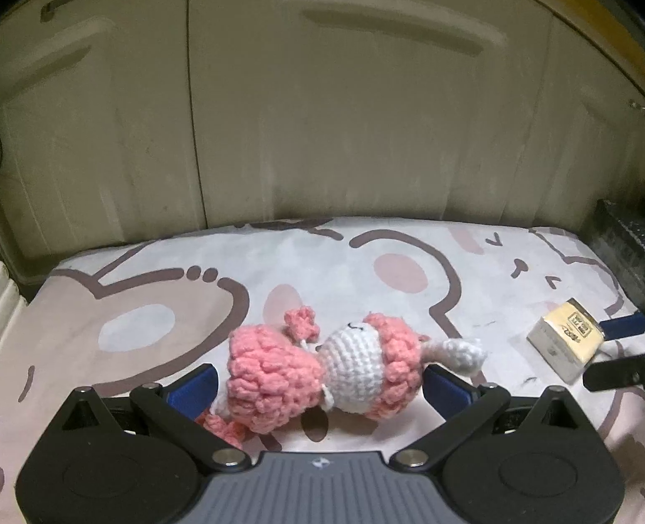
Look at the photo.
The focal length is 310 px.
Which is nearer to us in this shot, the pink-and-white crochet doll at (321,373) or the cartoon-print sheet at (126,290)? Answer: The pink-and-white crochet doll
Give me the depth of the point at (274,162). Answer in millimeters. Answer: 271 millimeters
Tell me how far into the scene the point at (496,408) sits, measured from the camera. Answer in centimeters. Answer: 7.2 centimeters
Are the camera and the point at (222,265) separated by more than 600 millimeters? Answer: No
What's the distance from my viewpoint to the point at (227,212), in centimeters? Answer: 29.4 centimeters
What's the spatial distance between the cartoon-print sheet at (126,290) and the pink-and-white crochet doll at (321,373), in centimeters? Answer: 19.1 centimeters
